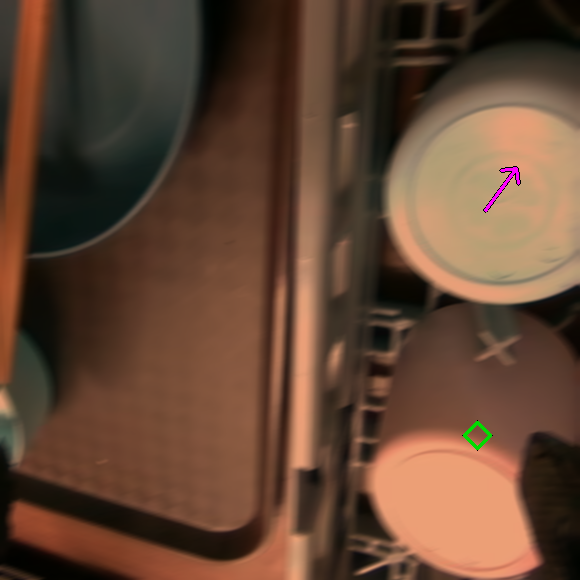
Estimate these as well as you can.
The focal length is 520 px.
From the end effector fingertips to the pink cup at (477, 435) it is 91 mm.
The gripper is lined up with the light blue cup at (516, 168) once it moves 61 mm right and 46 mm up.
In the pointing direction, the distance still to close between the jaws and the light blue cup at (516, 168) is 51 mm.
